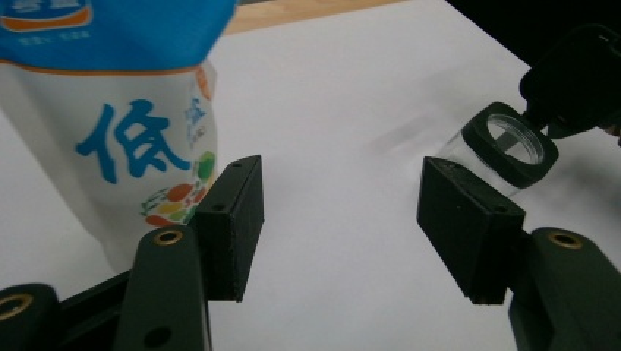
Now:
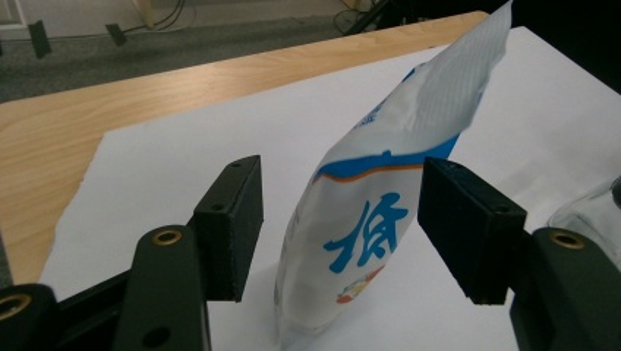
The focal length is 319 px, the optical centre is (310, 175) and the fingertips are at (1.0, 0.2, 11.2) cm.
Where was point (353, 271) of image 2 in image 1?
[132, 182]
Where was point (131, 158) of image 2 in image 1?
out of view
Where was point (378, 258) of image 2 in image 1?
[161, 170]
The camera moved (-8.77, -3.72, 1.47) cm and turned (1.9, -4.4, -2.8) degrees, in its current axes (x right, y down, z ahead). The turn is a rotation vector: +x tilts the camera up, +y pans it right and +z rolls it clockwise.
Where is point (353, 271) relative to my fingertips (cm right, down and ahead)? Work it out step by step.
Match in image 1: (132, 182)
Lens distortion: small
Without the rotation = (132, 182) rotated by (-1.9, 4.4, 2.8) degrees = (162, 184)
Parallax in x = 162 - 353 = -191 px
Pixels from centre = 162 - 310 = -148 px
Depth = (focal length * move right - pixels from centre * move ahead) / parallax = (319 * (-8.77) - (-148) * 1.47) / (-191) = (-2797.63 - (-217.56)) / (-191) = -2580.07 / (-191) = 13.5 cm
Right of the camera = (x - centre x) * depth / focal length = (353 - 310) * 13.5 / 319 = 1.8 cm
Down from the camera = (y - centre y) * depth / focal length = (271 - 175) * 13.5 / 319 = 4.1 cm
From the fingertips = (right, down, depth) - fingertips = (1.8, 4.1, 13.5) - (1.0, 0.2, 11.2) = (0.8, 3.9, 2.3) cm
Between the fingers? no
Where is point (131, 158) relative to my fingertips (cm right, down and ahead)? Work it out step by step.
Match in image 1: out of view, so can't triangulate
Depth by eye ≈ 24.3 cm
Right of the camera ≈ -13.8 cm
Down from the camera ≈ -1.3 cm
From the fingertips = (right, down, depth) - fingertips = (-13.8, -1.3, 24.3) - (1.0, 0.2, 11.2) = (-14.8, -1.5, 13.1) cm
Between the fingers? no
